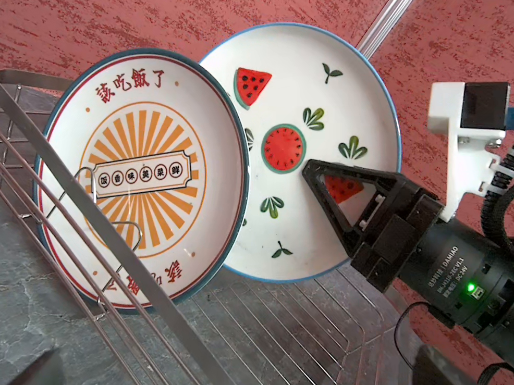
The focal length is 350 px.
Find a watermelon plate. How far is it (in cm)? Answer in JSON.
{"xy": [283, 100], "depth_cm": 31.0}
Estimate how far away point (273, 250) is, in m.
0.308
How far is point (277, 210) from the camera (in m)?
0.311
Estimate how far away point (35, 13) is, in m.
0.493
